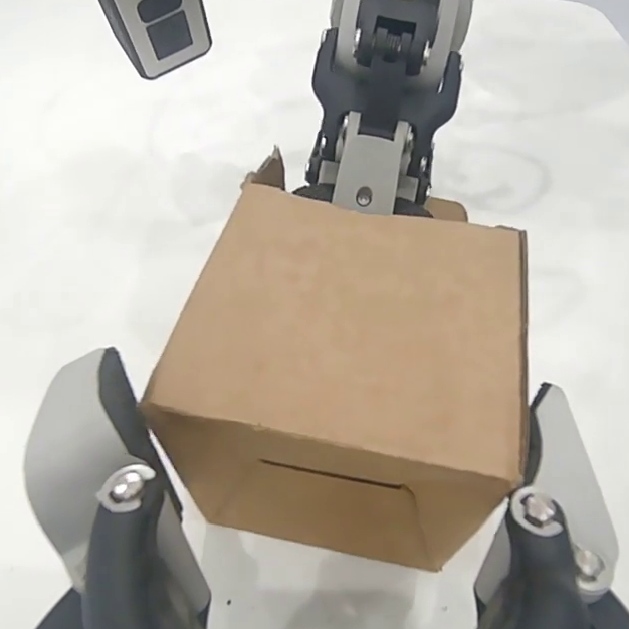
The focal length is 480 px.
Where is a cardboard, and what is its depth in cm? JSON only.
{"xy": [338, 393], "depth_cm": 9.5}
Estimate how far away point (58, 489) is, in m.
0.086
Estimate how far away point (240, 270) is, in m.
0.114
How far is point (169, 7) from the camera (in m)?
0.172
